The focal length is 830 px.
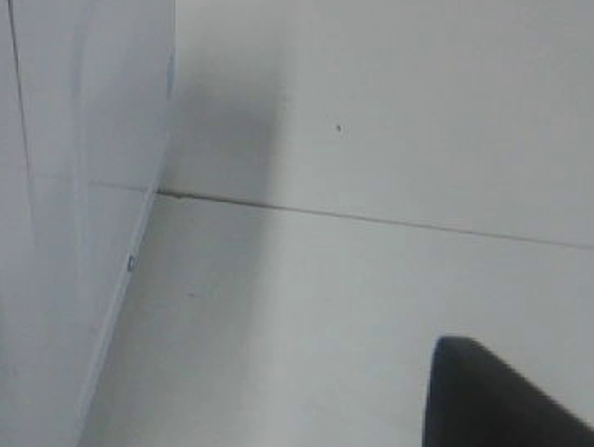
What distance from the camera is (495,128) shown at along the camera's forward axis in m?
0.614

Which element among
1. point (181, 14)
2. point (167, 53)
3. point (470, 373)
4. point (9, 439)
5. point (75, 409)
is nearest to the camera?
point (470, 373)

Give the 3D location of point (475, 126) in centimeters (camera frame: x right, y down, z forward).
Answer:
(12.8, -7.1, 61.3)

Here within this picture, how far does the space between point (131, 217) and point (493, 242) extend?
22.9 cm

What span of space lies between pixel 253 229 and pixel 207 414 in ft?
0.450

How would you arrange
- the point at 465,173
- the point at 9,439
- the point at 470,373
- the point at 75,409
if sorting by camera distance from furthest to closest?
1. the point at 465,173
2. the point at 75,409
3. the point at 9,439
4. the point at 470,373

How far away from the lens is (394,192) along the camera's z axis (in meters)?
0.549

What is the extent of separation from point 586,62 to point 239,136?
0.310m

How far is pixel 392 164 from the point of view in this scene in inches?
22.46

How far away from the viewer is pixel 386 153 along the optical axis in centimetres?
57.9

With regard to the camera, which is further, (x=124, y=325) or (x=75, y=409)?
(x=124, y=325)

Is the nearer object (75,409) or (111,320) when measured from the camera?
(75,409)

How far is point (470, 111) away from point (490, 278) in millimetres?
166

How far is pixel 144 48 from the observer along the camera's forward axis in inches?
16.18

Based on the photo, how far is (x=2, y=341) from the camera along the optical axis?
246 mm

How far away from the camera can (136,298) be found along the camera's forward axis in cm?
45.7

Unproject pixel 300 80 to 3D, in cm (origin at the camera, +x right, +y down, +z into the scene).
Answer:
(0.3, -11.0, 63.3)

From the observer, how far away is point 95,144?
324 millimetres

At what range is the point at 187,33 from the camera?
666 millimetres

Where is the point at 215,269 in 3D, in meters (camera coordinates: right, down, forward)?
(-0.047, 0.027, 0.482)

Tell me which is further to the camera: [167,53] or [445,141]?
[445,141]

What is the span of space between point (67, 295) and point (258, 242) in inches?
8.01

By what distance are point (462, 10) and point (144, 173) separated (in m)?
0.402
